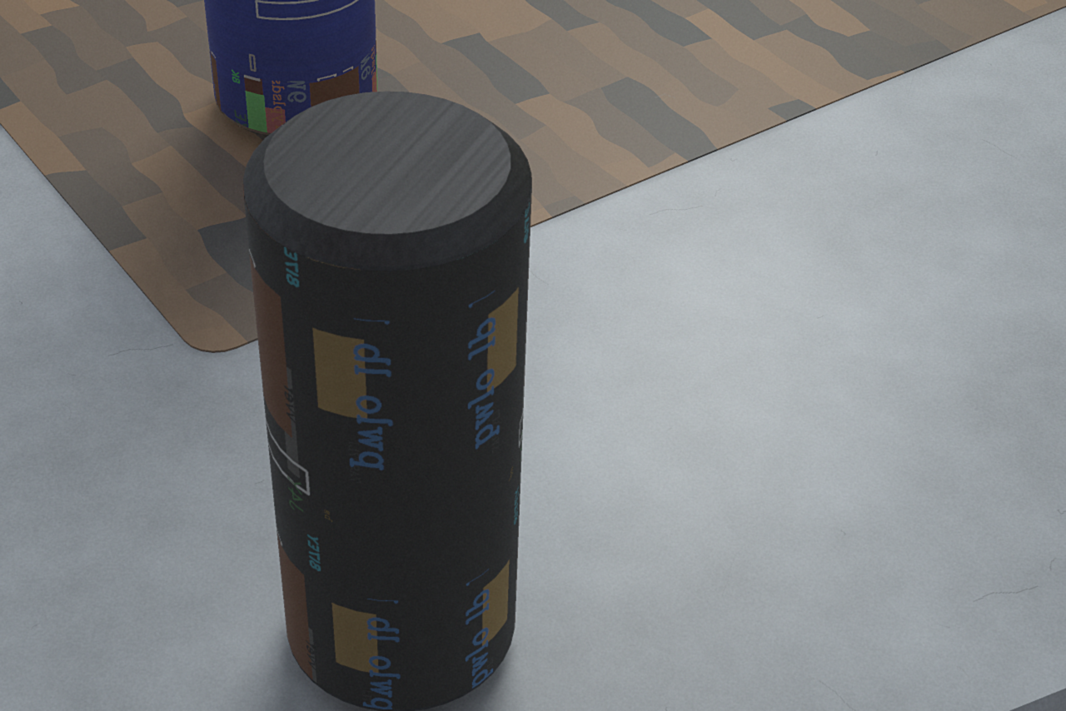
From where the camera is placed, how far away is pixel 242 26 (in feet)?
1.71

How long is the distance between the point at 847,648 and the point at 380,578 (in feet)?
0.39

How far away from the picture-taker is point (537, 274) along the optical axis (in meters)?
0.50

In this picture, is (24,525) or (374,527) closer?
(374,527)

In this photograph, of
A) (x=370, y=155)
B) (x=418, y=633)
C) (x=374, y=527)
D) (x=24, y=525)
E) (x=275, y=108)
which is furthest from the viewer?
(x=275, y=108)

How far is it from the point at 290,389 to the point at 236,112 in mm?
239

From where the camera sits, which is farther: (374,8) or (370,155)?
(374,8)

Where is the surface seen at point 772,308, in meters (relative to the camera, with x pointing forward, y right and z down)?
(0.496, 0.069, -0.014)

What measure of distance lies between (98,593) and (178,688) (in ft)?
0.12

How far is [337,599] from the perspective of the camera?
1.178 ft

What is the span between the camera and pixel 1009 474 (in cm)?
44.8

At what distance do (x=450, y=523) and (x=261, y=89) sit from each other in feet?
0.76

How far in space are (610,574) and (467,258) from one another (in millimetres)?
139

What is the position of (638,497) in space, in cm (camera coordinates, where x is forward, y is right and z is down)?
(43.8, 2.7, 3.6)

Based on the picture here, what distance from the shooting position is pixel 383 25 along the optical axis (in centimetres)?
60.4

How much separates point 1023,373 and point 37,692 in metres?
0.27

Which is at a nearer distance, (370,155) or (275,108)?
(370,155)

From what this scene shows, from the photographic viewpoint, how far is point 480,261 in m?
0.30

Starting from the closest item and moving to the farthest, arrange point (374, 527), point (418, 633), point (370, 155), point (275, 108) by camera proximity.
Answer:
1. point (370, 155)
2. point (374, 527)
3. point (418, 633)
4. point (275, 108)

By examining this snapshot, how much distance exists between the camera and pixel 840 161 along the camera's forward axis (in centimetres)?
55.2

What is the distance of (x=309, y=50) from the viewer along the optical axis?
52.5 cm

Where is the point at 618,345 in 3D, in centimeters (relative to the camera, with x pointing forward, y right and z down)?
(48.1, 2.4, -0.3)

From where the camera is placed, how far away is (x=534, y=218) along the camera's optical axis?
523 mm
